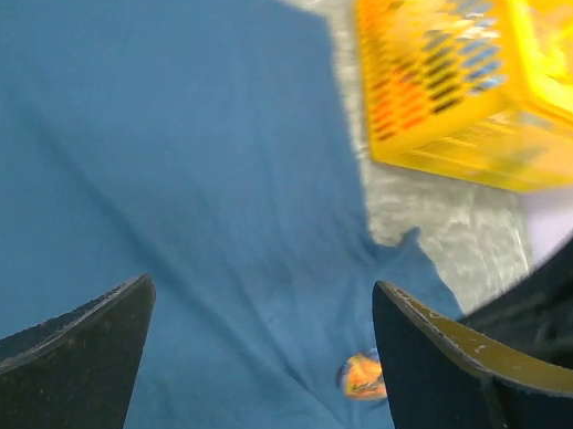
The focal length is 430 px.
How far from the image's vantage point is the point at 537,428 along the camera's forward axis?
2.13 inches

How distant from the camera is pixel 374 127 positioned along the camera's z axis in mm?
588

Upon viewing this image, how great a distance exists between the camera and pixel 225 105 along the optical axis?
0.484 m

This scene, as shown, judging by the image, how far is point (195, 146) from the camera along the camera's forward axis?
17.77 inches

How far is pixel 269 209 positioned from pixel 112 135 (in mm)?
177

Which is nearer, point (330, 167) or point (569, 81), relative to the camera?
point (330, 167)

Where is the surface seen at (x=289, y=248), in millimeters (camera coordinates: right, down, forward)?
(3, 38, 483)

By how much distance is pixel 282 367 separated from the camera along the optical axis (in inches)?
17.17

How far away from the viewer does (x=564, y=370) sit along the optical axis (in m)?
0.077

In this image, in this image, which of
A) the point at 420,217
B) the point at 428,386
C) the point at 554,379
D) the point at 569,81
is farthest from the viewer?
the point at 569,81

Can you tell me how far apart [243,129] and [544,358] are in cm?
37.4

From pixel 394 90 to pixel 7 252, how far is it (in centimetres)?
46.0

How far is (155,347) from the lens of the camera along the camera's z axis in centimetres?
37.3

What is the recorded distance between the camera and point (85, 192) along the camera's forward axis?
1.237 ft

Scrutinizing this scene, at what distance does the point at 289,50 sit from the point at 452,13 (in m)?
0.194

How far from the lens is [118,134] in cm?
40.9

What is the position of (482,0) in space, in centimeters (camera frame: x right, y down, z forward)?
(19.2, -20.9, 43.4)

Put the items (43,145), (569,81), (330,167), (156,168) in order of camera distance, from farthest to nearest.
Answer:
(569,81) > (330,167) > (156,168) > (43,145)

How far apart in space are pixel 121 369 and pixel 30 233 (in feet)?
0.921

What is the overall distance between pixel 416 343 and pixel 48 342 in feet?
0.268

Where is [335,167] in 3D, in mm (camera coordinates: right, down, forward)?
(62, -59, 554)

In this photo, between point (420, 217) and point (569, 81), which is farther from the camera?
point (569, 81)

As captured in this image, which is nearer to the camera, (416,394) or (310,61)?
(416,394)
